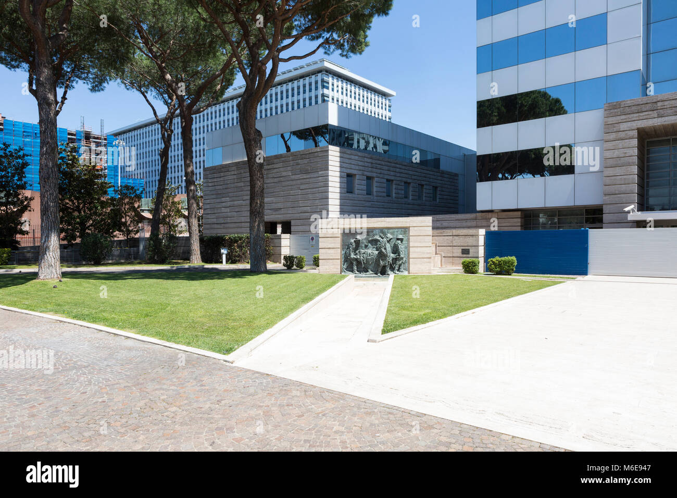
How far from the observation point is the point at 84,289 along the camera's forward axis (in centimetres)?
1639

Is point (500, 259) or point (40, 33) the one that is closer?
point (40, 33)

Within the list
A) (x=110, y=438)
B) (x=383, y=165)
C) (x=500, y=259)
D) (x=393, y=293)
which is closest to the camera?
(x=110, y=438)

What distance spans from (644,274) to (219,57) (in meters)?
29.8

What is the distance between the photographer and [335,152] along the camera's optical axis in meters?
32.6

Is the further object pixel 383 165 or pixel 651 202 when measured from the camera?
pixel 383 165

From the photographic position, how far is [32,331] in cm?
1000

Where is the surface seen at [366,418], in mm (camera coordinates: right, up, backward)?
(320, -1909, -4949)

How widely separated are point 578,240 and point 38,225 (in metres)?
43.9

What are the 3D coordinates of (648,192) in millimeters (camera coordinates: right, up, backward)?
(19373, 3530, -27453)

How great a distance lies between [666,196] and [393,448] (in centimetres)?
3042

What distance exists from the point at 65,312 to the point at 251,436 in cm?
1006

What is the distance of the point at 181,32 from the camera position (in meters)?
29.1

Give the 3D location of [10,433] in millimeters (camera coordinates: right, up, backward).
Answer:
(-3415, -1918, -4578)

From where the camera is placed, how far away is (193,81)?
33812 mm

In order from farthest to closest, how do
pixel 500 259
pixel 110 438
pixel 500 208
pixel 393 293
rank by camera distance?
pixel 500 208, pixel 500 259, pixel 393 293, pixel 110 438

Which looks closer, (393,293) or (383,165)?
(393,293)

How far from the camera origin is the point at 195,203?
3312cm

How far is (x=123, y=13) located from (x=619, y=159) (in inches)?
1193

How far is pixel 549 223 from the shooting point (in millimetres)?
29969

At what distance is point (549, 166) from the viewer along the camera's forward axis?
1121 inches

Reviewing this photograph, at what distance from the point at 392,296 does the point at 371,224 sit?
762cm
